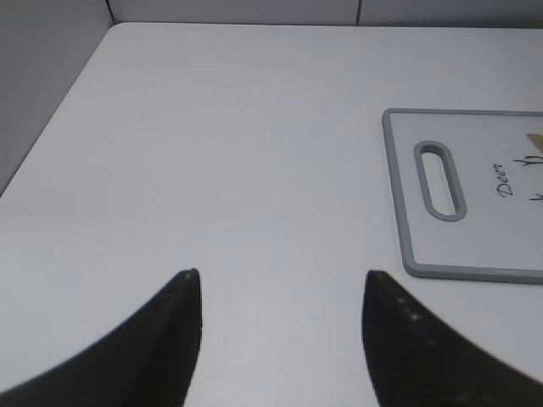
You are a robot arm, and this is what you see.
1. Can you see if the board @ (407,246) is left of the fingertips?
no
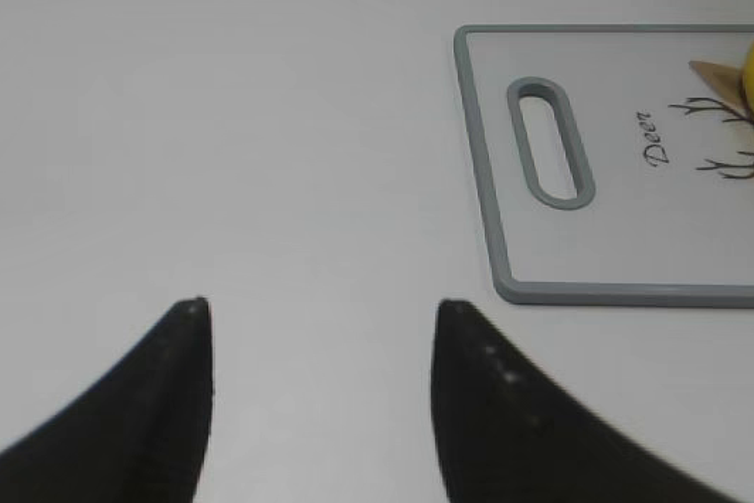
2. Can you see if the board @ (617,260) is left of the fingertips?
no
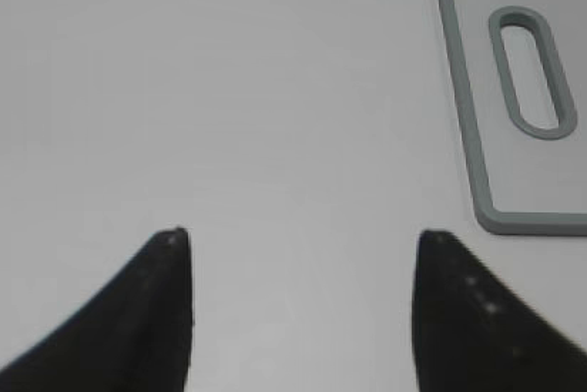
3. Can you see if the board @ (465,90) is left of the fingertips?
no
